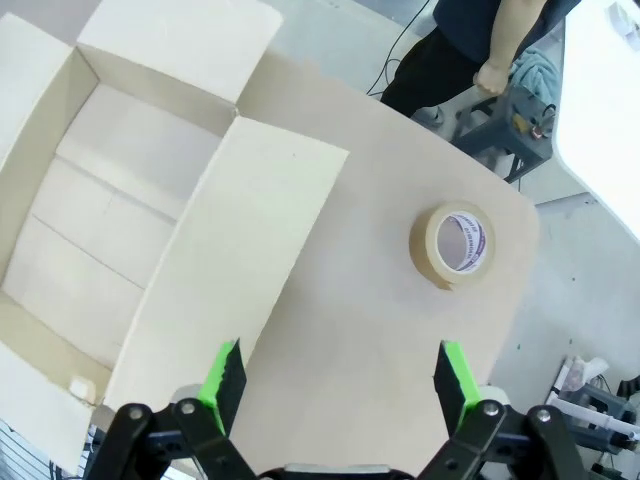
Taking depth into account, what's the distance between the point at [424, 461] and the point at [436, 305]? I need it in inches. Approximately 9.8 in.
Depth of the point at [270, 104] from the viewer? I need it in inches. Approximately 18.1 in.
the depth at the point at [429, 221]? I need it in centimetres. Approximately 43.6 cm.
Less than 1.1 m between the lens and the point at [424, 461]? Yep.
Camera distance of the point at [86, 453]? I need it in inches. Approximately 19.1 in.
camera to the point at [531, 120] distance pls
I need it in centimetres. Approximately 112.3 cm.
